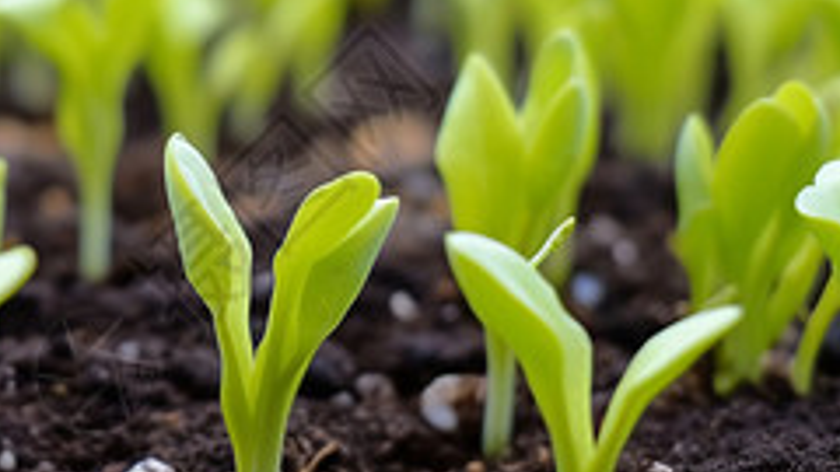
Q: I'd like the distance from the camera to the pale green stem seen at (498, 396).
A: About 29.4 centimetres.
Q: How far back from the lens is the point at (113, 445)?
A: About 29.7 centimetres.
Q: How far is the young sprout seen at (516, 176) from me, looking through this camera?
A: About 28.5 centimetres.
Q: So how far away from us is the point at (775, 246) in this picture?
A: About 28.7 centimetres.
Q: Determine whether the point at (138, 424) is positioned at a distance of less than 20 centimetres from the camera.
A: No.
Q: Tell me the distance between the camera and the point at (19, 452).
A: About 29.4 centimetres.
